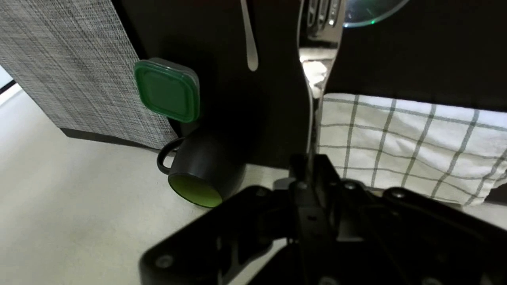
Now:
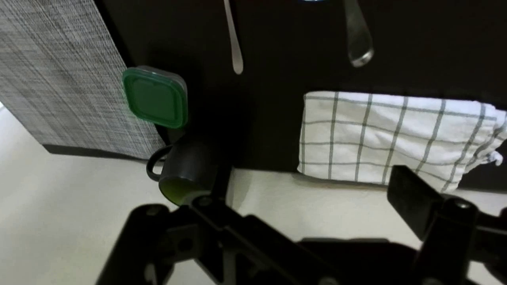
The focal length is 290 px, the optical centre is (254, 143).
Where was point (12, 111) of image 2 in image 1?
[30, 94]
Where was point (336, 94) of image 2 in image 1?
[356, 97]
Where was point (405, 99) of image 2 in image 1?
[433, 107]
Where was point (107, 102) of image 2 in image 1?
[121, 91]
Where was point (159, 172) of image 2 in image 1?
[169, 166]
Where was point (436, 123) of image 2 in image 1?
[466, 135]
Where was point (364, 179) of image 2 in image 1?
[381, 186]
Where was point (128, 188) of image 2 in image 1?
[140, 177]
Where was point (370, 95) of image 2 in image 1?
[394, 101]
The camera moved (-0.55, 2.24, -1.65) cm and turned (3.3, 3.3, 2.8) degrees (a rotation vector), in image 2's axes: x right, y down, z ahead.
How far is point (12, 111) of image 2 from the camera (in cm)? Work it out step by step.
Same point in image 1: (30, 94)
Lens distortion: small
Corrected for the turn = (30, 94) rotated by (-3.3, -3.3, -2.8) degrees = (2, 121)
Parallax in x = 2 - 12 = -10 px
Pixels from centre = 2 - 254 = -252 px
Depth = (focal length * move right - pixels from centre * move ahead) / parallax = (290 * (-0.55) - (-252) * (-1.65)) / (-10) = (-159.5 - 415.8) / (-10) = -575.3 / (-10) = 57.5 cm
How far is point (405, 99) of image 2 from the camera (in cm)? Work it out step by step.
Same point in image 1: (433, 107)
Lens distortion: small
Corrected for the turn = (433, 107) rotated by (-3.3, -3.3, -2.8) degrees = (408, 117)
Parallax in y = 117 - 99 = 18 px
Pixels from centre = 117 - 143 = -26 px
Depth = (focal length * move down - pixels from centre * move ahead) / parallax = (290 * 2.24 - (-26) * (-1.65)) / 18 = (649.6 - 42.9) / 18 = 606.7 / 18 = 33.7 cm
